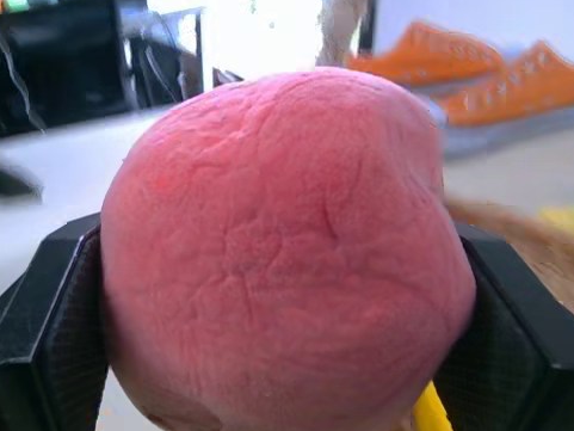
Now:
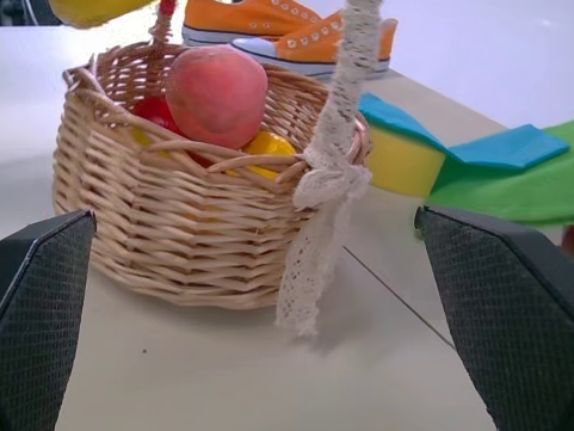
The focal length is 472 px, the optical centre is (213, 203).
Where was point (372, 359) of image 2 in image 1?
out of view
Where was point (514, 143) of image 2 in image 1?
out of view
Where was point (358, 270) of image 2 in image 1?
out of view
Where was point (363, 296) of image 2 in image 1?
out of view
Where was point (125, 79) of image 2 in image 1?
hidden
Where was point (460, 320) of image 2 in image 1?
on the gripper
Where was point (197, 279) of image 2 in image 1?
out of view
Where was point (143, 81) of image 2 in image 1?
hidden
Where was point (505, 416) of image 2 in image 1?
on the gripper
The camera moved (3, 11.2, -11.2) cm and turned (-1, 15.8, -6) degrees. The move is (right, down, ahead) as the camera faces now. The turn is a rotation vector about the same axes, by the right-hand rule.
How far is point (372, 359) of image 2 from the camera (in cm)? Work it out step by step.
In image 1: out of view, so can't triangulate
Depth ≈ 27.3 cm
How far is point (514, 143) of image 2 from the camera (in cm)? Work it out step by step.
In image 1: out of view, so can't triangulate
Depth ≈ 43.9 cm
